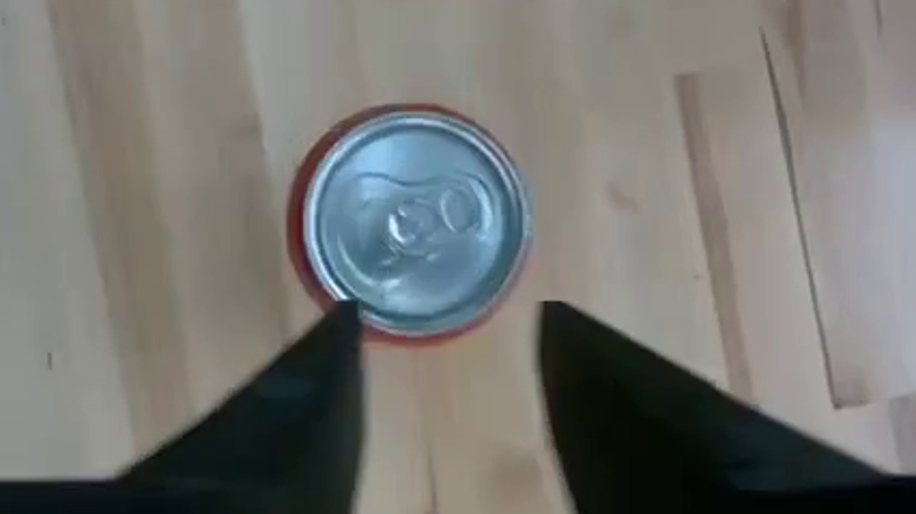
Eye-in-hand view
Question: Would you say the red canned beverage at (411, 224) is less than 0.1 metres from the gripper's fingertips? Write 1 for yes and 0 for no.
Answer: 1

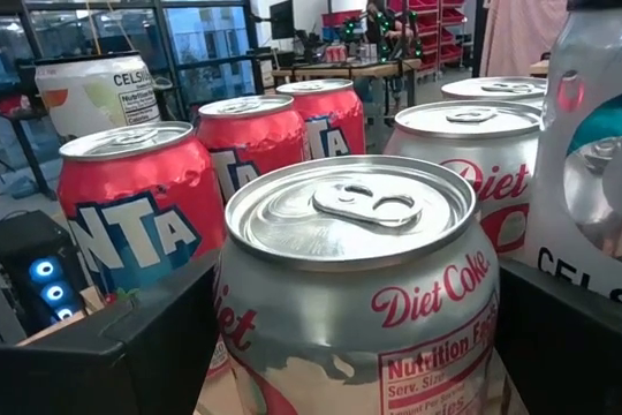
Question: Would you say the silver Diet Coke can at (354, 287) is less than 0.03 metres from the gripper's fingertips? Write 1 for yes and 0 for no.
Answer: 0

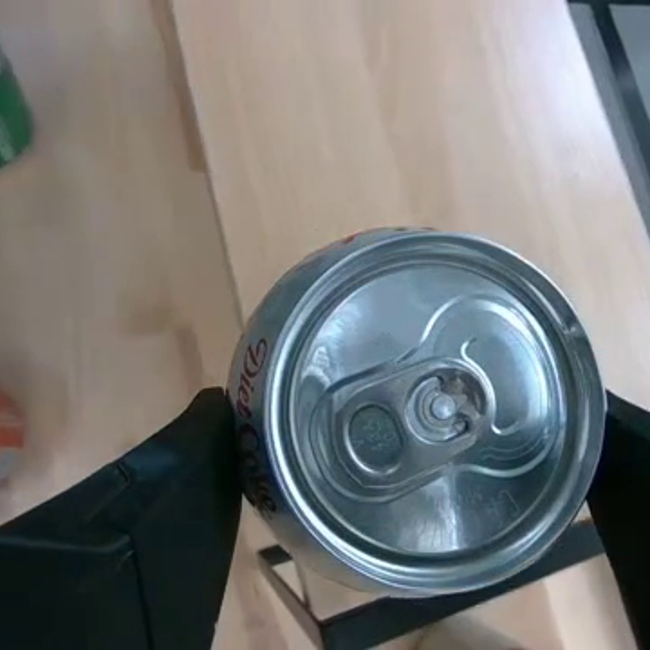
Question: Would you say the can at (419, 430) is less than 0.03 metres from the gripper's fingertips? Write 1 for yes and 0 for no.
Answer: 1

